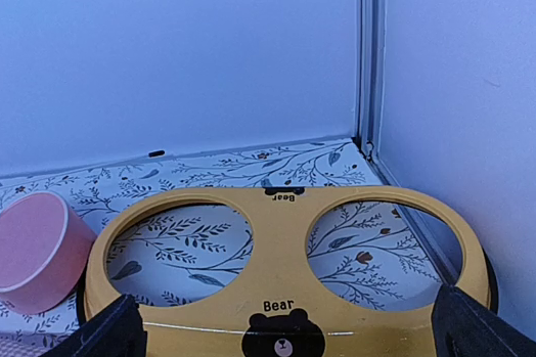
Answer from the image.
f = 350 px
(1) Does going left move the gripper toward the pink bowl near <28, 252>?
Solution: yes
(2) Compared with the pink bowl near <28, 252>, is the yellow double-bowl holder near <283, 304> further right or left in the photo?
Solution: right
